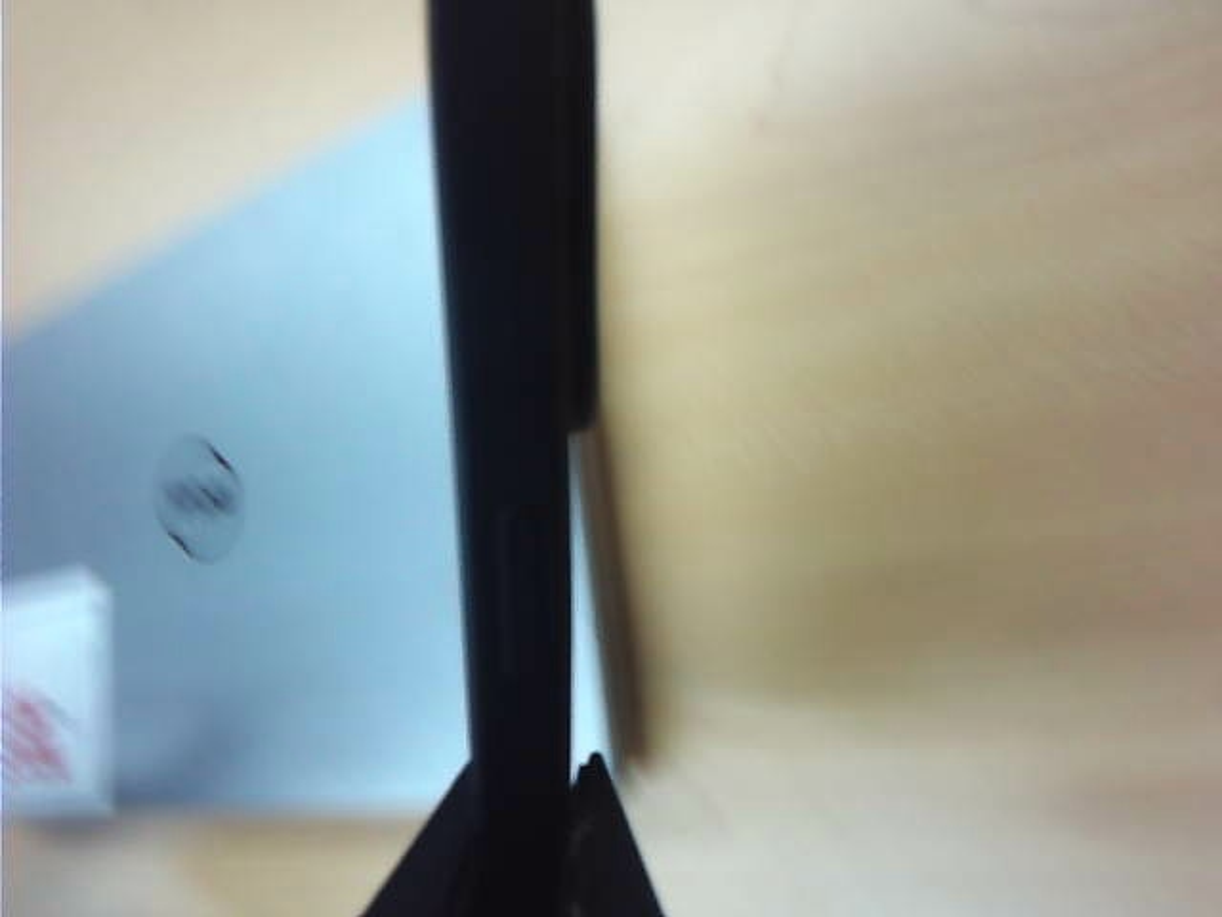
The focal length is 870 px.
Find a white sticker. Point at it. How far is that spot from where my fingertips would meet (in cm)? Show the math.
Where the fingertips would meet: at (540, 793), depth ≈ 9.6 cm
White sticker: at (58, 612), depth ≈ 36.7 cm
Forward = object depth - fingertip depth = 36.7 - 9.6 = 27.1 cm
Right of the fingertips ≈ -22.9 cm
Down from the fingertips ≈ 2.9 cm
Straight-line distance = sqrt(forward^2 + right^2 + down^2) = sqrt(27.1^2 + (-22.9)^2 + 2.9^2) = 35.6 cm
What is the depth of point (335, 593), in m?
0.283
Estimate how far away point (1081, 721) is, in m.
0.188
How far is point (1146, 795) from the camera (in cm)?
18.1
